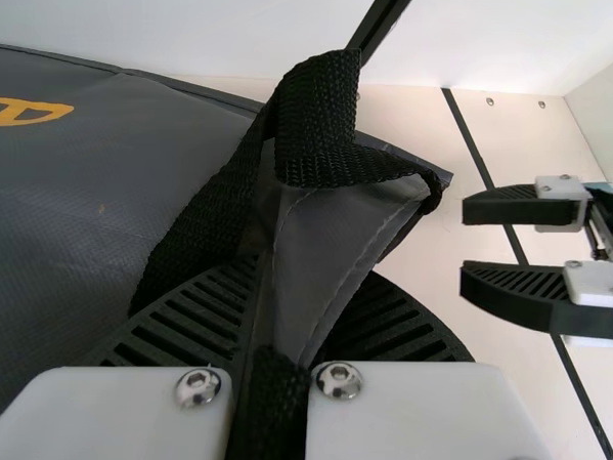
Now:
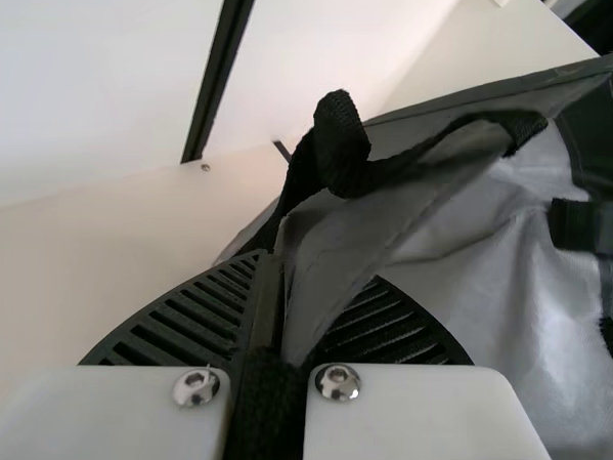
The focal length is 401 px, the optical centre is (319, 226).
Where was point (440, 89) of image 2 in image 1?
out of view
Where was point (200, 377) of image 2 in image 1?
on the gripper
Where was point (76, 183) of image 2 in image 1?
[192, 58]
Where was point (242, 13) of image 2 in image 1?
out of view
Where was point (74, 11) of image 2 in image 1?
out of view
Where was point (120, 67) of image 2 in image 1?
out of view
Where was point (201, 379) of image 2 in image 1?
on the gripper
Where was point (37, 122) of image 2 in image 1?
out of view
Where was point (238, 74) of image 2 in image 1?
out of view
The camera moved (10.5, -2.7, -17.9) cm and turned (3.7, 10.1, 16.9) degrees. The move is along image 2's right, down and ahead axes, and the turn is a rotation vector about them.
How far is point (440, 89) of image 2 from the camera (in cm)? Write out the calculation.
Match in image 1: out of view, so can't triangulate
Depth by eye ≈ 83.5 cm
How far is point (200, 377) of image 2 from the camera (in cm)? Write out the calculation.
Match in image 1: it moves with the camera, so can't triangulate
Depth by eye ≈ 7.0 cm
